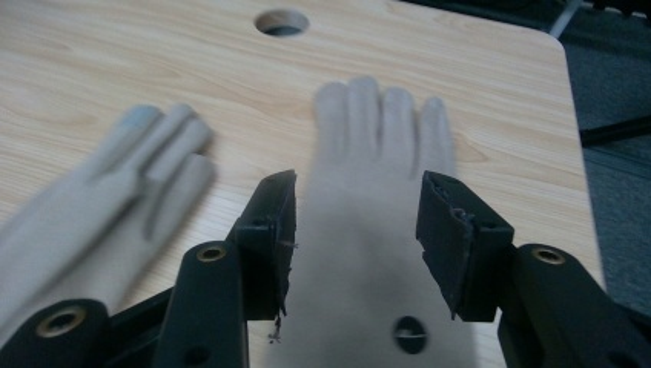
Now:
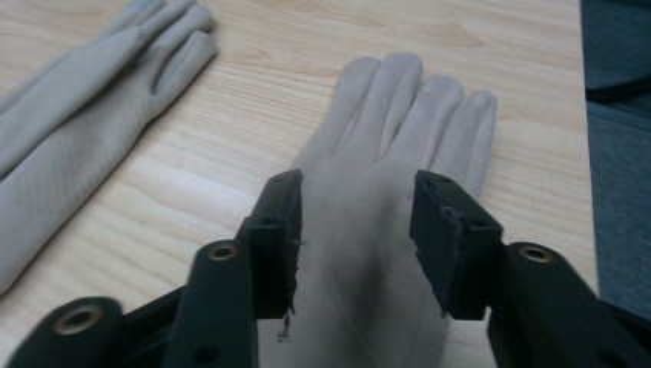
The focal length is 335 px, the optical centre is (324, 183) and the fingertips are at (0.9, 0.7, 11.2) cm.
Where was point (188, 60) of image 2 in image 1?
[184, 192]
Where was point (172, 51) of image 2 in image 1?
[168, 181]
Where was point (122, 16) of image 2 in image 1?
[113, 139]
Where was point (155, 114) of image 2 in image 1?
[151, 257]
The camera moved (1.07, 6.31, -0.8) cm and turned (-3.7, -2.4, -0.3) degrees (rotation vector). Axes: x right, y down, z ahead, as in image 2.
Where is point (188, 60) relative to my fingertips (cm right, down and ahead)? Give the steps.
Match in image 1: (184, 192)
Lens distortion: small
Without the rotation = (184, 192) rotated by (3.7, 2.4, 0.3) degrees = (200, 170)
Shift in y = 170 - 60 = 110 px
Pixels from centre = 170 - 183 = -13 px
Depth = (focal length * move down - pixels from centre * move ahead) / shift = (335 * 6.31 - (-13) * (-0.8)) / 110 = (2113.85 - 10.4) / 110 = 2103.45 / 110 = 19.1 cm
Right of the camera: about -7.9 cm
Down from the camera: about -7.1 cm
Offset = (right, down, depth) - fingertips = (-7.9, -7.1, 19.1) - (0.9, 0.7, 11.2) = (-8.8, -7.8, 7.9) cm
Between the fingers? no
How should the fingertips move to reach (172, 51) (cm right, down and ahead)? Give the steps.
Match in image 1: (168, 181)
Lens distortion: small
Without the rotation = (168, 181) rotated by (3.7, 2.4, 0.3) degrees = (184, 159)
Shift in y = 159 - 51 = 108 px
Pixels from centre = 159 - 183 = -24 px
Depth = (focal length * move down - pixels from centre * move ahead) / shift = (335 * 6.31 - (-24) * (-0.8)) / 108 = (2113.85 - 19.2) / 108 = 2094.65 / 108 = 19.4 cm
Right of the camera = (x - centre x) * depth / focal length = (172 - 324) * 19.4 / 335 = -8.8 cm
Down from the camera = (y - centre y) * depth / focal length = (51 - 183) * 19.4 / 335 = -7.6 cm
Offset = (right, down, depth) - fingertips = (-8.8, -7.6, 19.4) - (0.9, 0.7, 11.2) = (-9.7, -8.3, 8.2) cm
Between the fingers? no
